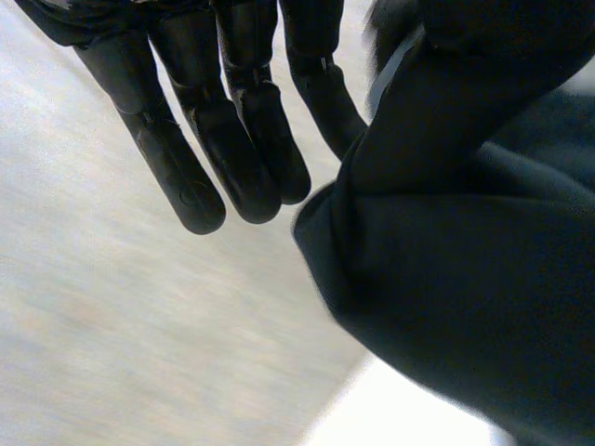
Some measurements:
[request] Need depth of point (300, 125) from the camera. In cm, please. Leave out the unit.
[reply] 71.0
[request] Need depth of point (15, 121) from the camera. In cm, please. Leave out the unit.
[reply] 56.6
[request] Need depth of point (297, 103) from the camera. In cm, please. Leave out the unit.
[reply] 71.8
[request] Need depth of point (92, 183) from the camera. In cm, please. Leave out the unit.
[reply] 58.0
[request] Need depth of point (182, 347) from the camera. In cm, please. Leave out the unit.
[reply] 56.6
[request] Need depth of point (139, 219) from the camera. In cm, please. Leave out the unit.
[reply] 58.9
